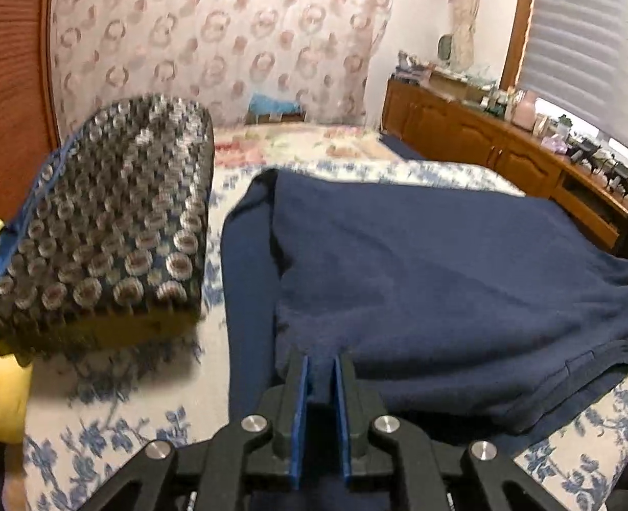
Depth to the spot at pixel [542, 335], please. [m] I'd estimate 0.176 meters.
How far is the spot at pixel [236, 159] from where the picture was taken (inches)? Estimated at 43.9 inches.
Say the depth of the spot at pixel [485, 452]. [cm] 5.6 centimeters or so.
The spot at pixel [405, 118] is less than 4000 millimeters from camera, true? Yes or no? Yes.
